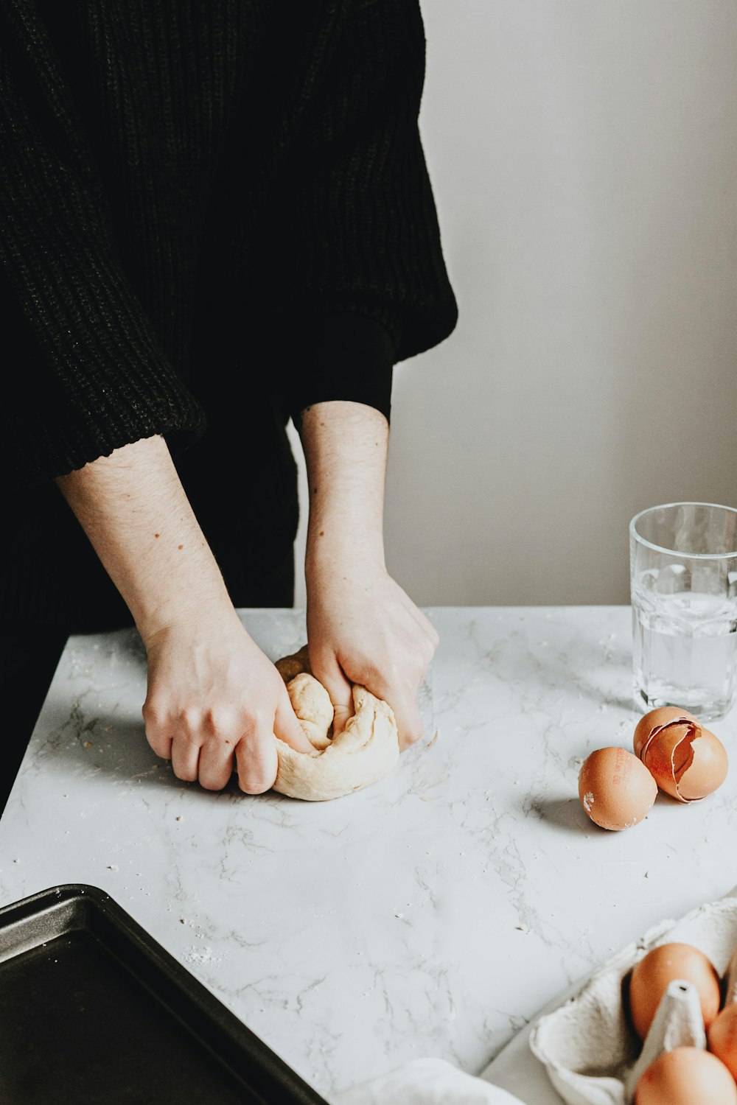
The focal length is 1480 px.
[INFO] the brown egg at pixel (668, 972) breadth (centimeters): 4
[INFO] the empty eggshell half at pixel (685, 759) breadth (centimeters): 4
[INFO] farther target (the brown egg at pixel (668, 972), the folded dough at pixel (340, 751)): folded dough
